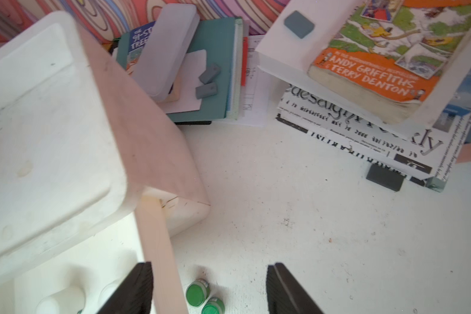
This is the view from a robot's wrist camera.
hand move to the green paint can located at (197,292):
left by 29 millimeters, down by 237 millimeters, forward by 141 millimeters
